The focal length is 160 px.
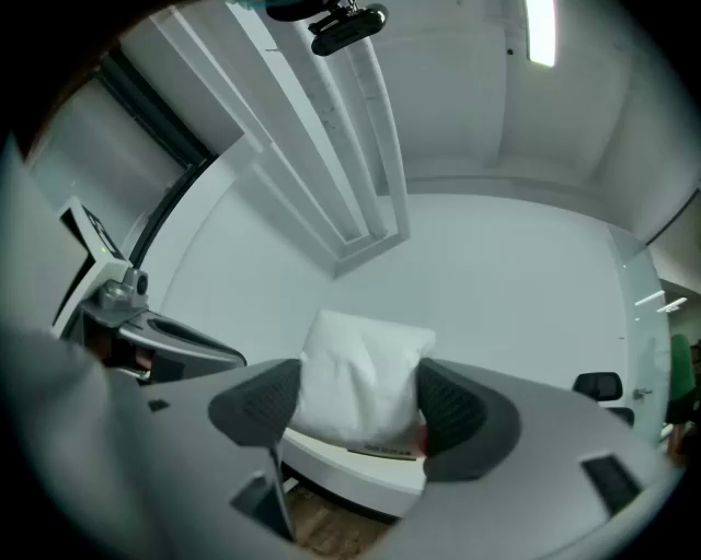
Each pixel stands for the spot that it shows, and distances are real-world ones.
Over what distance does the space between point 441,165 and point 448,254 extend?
1431mm

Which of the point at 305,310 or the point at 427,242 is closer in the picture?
the point at 305,310

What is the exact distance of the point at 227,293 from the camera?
58.6 centimetres

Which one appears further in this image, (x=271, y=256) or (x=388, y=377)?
(x=271, y=256)

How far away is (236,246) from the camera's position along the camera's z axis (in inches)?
24.03

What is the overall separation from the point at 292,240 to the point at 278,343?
59.6 cm

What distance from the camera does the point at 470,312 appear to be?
849 millimetres

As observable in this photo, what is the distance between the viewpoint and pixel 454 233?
1.104 meters

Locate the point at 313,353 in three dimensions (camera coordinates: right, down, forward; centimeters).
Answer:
(-2.5, 4.8, 9.7)

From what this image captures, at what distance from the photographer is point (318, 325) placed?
4.25 inches

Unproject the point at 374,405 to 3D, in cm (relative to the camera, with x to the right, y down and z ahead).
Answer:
(1.1, 6.8, 7.5)

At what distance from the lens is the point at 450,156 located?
5.418ft

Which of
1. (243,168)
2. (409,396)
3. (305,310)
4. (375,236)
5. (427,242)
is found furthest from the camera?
(375,236)

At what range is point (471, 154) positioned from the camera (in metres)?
1.506

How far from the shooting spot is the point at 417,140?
161.1cm

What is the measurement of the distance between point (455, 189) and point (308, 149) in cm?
151.0

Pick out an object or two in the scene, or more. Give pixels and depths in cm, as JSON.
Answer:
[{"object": "pack", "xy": [360, 368], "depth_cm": 8.7}]

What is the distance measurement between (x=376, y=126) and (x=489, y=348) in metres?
1.251
